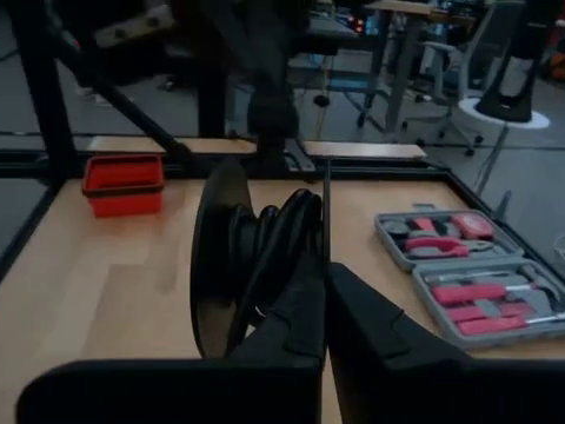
does the camera sit more than 3400 mm from pixel (413, 19)
(Y/N) Answer: N.
In terms of distance from the camera, does pixel (482, 328) exceed pixel (241, 139)? (Y/N) Answer: N.
depth from camera for pixel (248, 31)
Report lengths in mm. Roughly is fine. Answer: Approx. 191 mm.
Is the distance from the camera to pixel (131, 218) greater than the distance to pixel (27, 120)? (Y/N) Answer: N.
